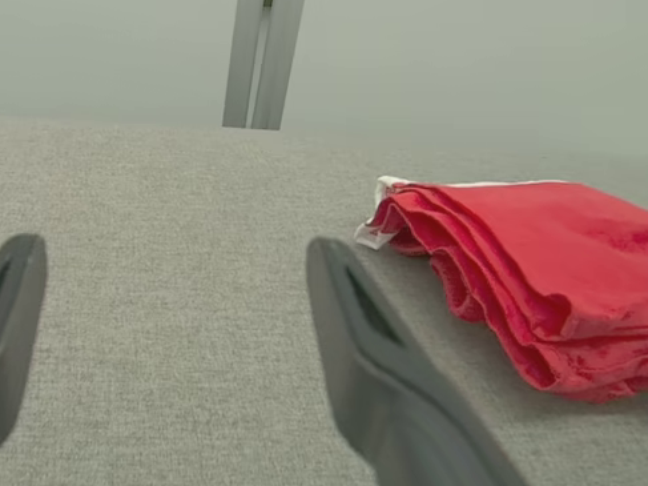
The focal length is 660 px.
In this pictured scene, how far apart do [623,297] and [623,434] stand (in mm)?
58

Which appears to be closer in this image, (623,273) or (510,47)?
(623,273)

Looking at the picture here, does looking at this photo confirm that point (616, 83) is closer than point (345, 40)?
No

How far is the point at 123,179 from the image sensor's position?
39.5cm

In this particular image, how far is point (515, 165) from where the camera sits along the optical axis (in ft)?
1.809

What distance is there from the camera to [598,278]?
305 mm

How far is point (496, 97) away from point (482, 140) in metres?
0.061

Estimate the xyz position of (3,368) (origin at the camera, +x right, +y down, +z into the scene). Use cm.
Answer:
(-3.9, 1.6, 7.5)

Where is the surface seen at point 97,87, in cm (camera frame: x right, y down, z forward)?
(-28.2, -20.1, 78.3)

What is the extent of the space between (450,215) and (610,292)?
2.74 inches

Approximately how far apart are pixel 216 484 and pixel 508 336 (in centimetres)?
13.4

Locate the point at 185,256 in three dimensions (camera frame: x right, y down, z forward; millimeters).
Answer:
(-71, 7, 334)

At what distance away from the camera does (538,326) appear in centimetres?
28.3

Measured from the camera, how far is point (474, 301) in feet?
1.002

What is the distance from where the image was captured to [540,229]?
1.061 ft

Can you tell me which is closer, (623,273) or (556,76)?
(623,273)

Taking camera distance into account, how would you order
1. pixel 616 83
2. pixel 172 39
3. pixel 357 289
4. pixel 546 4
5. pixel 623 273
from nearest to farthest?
pixel 357 289
pixel 623 273
pixel 172 39
pixel 546 4
pixel 616 83

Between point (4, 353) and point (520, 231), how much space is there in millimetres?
272

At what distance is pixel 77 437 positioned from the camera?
0.751 ft

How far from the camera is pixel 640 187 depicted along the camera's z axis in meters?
0.559

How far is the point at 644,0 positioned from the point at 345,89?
1.276ft

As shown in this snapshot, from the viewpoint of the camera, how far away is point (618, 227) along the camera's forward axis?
351 mm

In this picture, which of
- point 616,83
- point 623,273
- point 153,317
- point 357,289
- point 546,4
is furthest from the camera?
point 616,83
